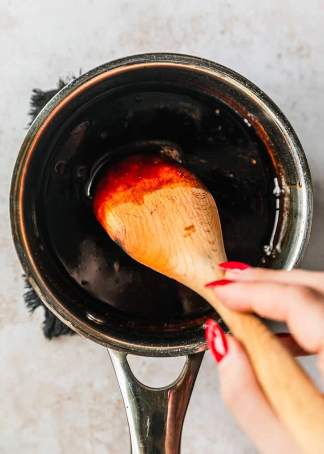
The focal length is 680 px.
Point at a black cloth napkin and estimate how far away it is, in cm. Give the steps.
Pixel: (30, 294)
Edges: (41, 91), (46, 337)
Size in the image = √((46 - 41)² + (337 - 91)²) = 246 px
Physical size ≈ 14.0 cm
Distance from the camera = focal length · physical size / size in the image = 680 · 14.0 / 246 = 38.7 cm
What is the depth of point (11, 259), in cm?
38.5
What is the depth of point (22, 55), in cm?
38.1
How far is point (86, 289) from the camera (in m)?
0.339
